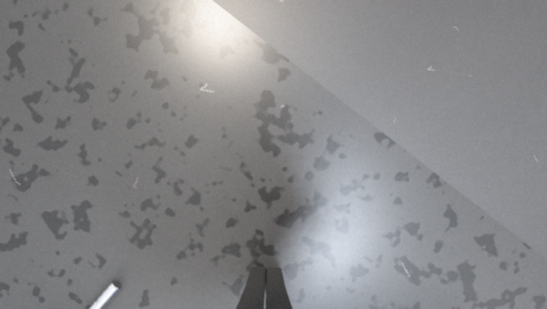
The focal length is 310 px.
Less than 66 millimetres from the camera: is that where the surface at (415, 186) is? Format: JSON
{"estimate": false}
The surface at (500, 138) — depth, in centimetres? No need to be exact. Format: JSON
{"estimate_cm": 14}
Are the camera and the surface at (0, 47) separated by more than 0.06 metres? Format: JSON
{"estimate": true}
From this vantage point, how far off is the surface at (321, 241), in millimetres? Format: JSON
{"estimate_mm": 146}
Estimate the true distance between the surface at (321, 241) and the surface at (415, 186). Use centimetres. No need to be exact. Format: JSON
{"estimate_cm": 5}
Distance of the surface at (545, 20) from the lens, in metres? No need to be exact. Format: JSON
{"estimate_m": 0.14}
